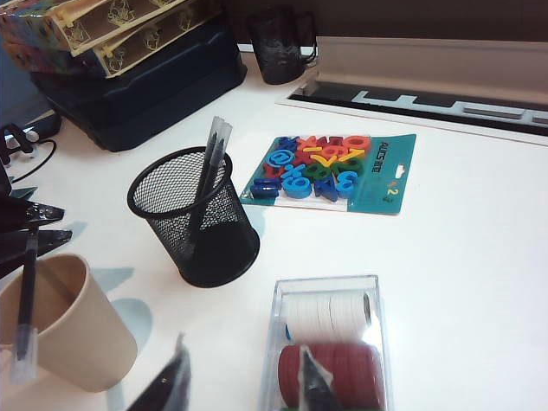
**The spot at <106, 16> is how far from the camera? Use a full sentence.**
The z-distance from the camera to the spot at <106, 16> is 56.1 centimetres.

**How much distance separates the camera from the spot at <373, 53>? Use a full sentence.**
From the viewpoint of this photo, the spot at <373, 53> is 56.2 centimetres away.

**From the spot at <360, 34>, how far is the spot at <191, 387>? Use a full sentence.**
The distance from the spot at <360, 34> to the spot at <191, 387> is 53.0 centimetres.

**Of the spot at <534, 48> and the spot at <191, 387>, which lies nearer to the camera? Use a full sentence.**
Between the spot at <534, 48> and the spot at <191, 387>, the lens is nearest to the spot at <191, 387>.

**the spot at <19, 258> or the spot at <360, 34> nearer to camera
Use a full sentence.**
The spot at <19, 258> and the spot at <360, 34> differ in depth, and the closer of them is the spot at <19, 258>.

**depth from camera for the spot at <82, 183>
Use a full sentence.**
Looking through the camera, the spot at <82, 183> is about 56.6 centimetres away.

